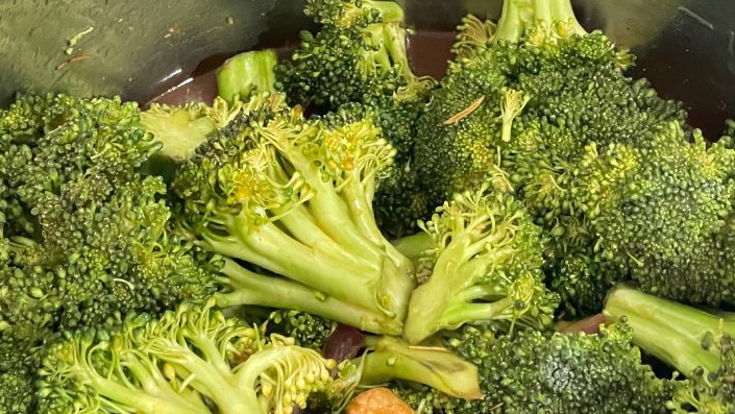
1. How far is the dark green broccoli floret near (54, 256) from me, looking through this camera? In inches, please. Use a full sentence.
In this image, the depth of the dark green broccoli floret near (54, 256) is roughly 11.2 inches.
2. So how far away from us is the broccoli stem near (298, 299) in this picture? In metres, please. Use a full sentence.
Measured from the camera, the broccoli stem near (298, 299) is 0.303 metres away.
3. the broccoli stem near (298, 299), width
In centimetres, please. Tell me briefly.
For the broccoli stem near (298, 299), the width is 1.3 centimetres.
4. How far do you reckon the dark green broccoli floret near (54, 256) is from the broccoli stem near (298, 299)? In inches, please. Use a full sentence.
The Euclidean distance from the dark green broccoli floret near (54, 256) to the broccoli stem near (298, 299) measures 2.0 inches.
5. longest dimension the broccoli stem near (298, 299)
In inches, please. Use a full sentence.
The longest visible dimension of the broccoli stem near (298, 299) is 1.5 inches.
